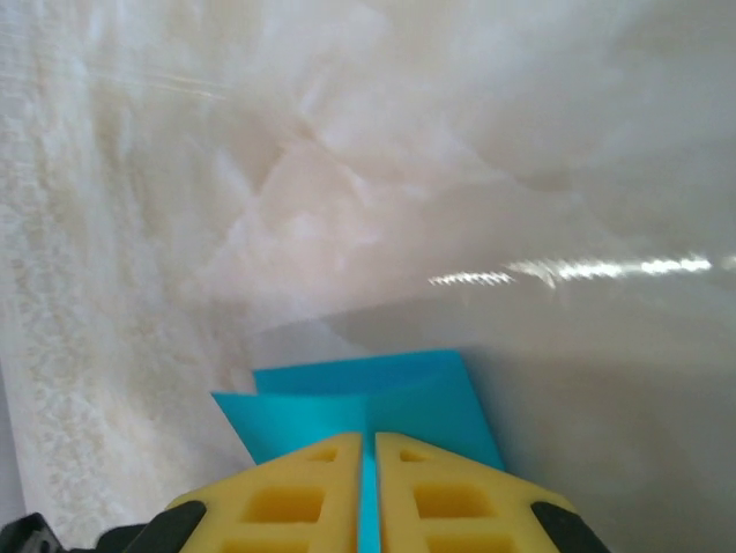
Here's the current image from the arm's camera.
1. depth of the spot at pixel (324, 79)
Looks like 4.4 in.
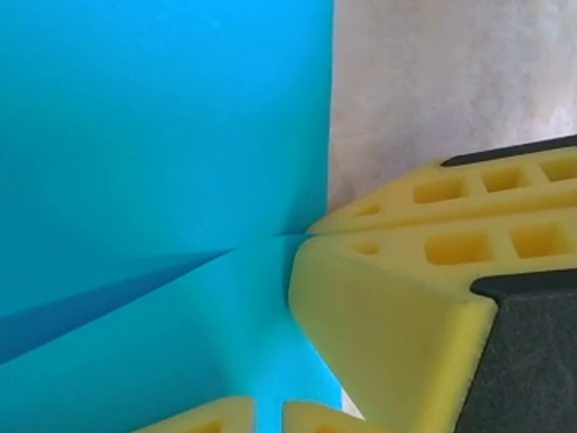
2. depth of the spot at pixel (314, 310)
Looks like 4.2 in.
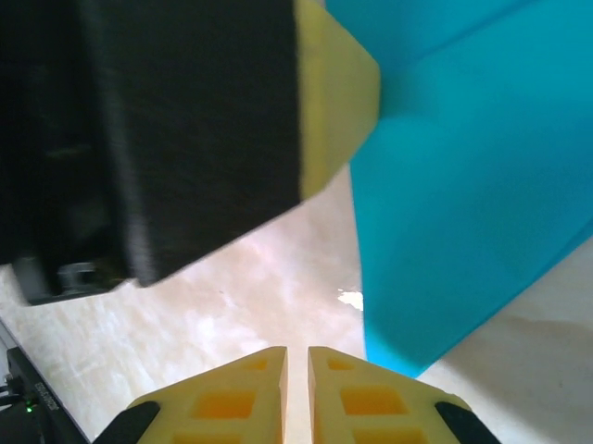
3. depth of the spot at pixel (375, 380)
Looks like 2.8 in.
